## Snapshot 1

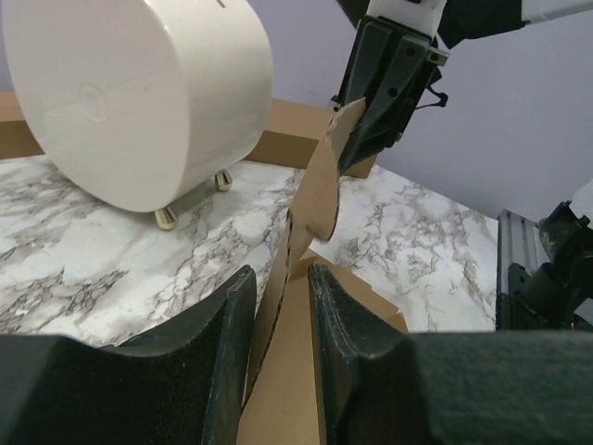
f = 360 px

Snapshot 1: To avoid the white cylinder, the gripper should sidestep right.
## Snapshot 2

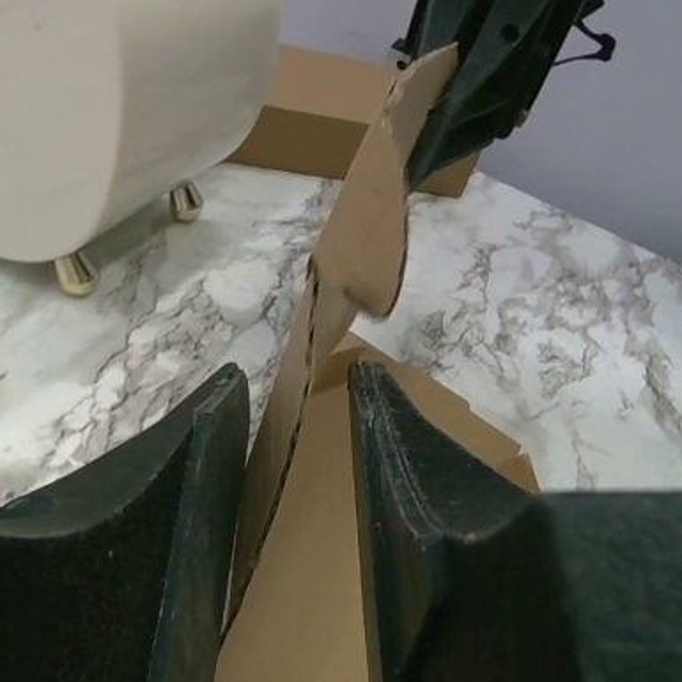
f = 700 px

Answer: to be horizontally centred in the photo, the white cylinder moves right.
